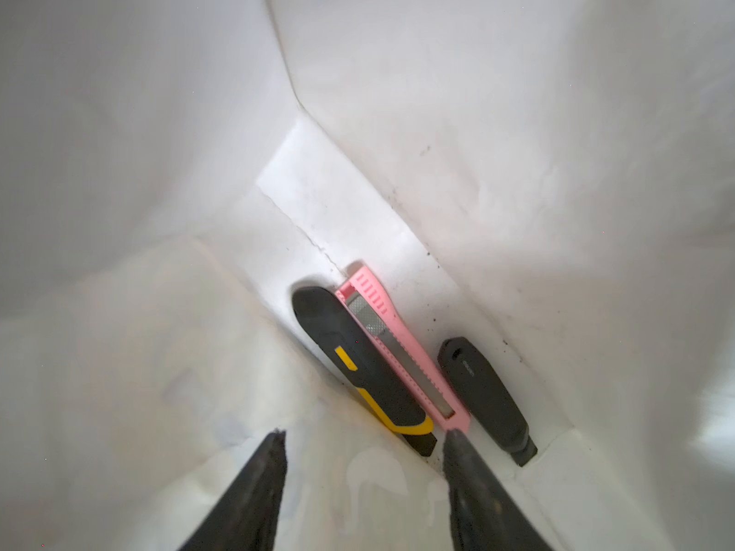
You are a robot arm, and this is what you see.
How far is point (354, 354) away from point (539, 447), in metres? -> Approximately 0.155 metres.
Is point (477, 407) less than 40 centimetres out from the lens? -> yes
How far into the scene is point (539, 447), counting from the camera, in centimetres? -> Estimated at 24.0 centimetres.
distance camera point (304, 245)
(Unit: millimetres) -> Its depth is about 256 millimetres.
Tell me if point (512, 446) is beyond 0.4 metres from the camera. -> no
